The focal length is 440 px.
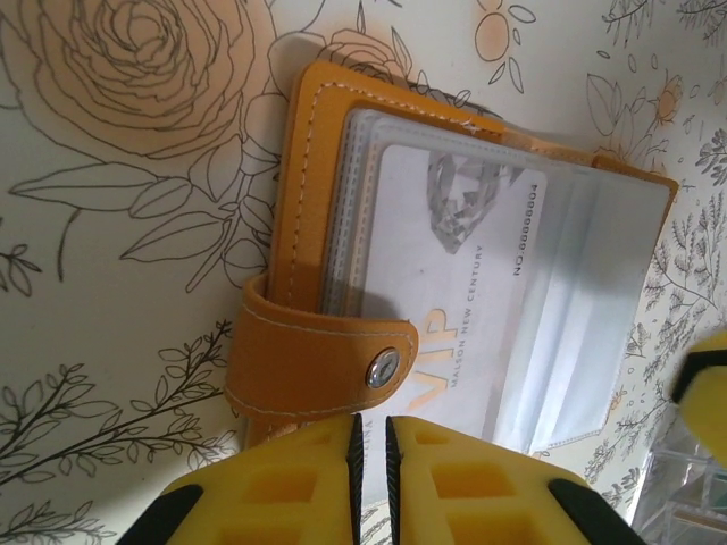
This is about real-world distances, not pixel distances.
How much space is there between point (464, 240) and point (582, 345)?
0.259ft

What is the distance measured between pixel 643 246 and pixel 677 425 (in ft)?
0.627

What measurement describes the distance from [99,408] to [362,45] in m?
0.086

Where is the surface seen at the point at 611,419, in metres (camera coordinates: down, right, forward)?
(0.073, 0.121, 0.218)

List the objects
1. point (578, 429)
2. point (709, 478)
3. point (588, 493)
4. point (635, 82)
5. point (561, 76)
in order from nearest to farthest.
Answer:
point (588, 493)
point (561, 76)
point (635, 82)
point (578, 429)
point (709, 478)

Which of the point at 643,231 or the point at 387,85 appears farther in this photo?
the point at 643,231

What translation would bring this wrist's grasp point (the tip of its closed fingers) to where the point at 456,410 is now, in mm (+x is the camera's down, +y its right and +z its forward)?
(4, 23, 30)

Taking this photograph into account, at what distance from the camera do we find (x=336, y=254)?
3.53 inches

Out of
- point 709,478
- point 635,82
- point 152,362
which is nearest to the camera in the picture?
point 152,362

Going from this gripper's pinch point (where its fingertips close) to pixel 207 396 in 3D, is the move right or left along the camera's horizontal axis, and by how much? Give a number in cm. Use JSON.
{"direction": "left", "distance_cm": 3.5}

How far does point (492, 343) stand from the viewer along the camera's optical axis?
0.406 feet

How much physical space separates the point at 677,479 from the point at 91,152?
0.331m

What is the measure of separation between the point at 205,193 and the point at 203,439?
0.051 m

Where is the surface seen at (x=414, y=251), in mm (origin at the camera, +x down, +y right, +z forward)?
(-5, 10, 99)

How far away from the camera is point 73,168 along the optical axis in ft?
0.222

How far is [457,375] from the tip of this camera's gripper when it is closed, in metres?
0.035

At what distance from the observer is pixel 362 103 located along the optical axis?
86 mm

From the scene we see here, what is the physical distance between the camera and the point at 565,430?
0.167m

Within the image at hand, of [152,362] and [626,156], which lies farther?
[626,156]

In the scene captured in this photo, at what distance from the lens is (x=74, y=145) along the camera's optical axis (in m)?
0.067

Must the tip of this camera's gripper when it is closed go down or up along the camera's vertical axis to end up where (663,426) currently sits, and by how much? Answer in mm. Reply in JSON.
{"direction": "down", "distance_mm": 59}

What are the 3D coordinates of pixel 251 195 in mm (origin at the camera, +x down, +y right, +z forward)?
(-15, -22, 85)

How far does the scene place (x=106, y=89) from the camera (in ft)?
0.221

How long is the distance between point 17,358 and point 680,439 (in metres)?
0.340

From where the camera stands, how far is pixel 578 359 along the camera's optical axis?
15.6cm

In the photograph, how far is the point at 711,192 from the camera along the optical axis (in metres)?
0.218

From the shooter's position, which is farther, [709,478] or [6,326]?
[709,478]
